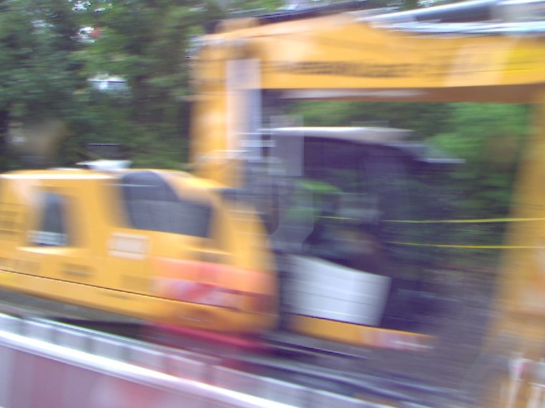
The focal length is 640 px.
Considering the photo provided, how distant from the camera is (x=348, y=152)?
6.73 metres

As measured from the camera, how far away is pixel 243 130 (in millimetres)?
5578

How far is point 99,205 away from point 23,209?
1188 millimetres

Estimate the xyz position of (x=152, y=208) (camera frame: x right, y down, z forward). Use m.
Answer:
(-0.90, 0.04, 5.08)

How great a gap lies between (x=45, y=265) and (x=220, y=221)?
219 cm

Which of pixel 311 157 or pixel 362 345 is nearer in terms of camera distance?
pixel 362 345

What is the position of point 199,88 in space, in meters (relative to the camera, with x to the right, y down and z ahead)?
(-0.64, -1.01, 6.18)

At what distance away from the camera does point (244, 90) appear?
5.77 m

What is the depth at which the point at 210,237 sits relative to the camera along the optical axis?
176 inches

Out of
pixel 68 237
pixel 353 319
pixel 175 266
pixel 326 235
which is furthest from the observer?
pixel 326 235

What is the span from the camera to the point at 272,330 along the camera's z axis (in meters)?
5.47

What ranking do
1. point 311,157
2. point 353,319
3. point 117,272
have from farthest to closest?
point 311,157 → point 353,319 → point 117,272

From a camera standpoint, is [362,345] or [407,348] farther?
[407,348]

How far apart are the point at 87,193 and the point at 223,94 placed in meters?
1.50

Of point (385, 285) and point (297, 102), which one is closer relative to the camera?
point (385, 285)

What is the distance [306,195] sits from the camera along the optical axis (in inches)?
254

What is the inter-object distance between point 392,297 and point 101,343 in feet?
8.24

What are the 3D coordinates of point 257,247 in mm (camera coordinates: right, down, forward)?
(-107, 343, 5196)

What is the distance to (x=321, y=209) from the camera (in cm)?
660

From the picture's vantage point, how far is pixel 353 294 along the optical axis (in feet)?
17.8

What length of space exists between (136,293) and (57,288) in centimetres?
103

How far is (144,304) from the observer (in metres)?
4.81

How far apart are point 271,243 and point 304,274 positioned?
0.50 metres
